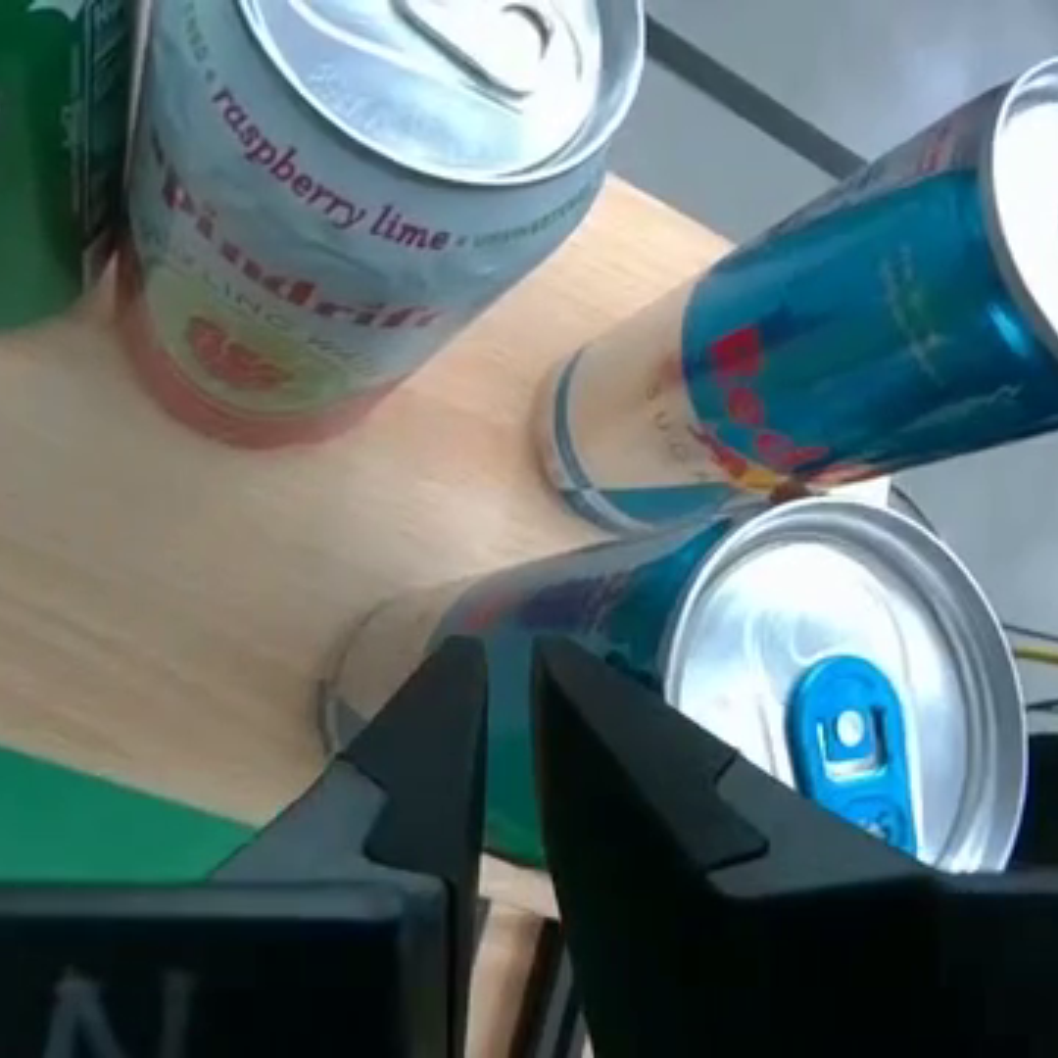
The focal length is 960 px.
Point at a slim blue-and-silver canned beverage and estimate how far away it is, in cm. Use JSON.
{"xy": [985, 298], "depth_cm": 13.0}
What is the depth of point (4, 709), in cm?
19.5
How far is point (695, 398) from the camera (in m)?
0.186
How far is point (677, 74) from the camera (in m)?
1.592
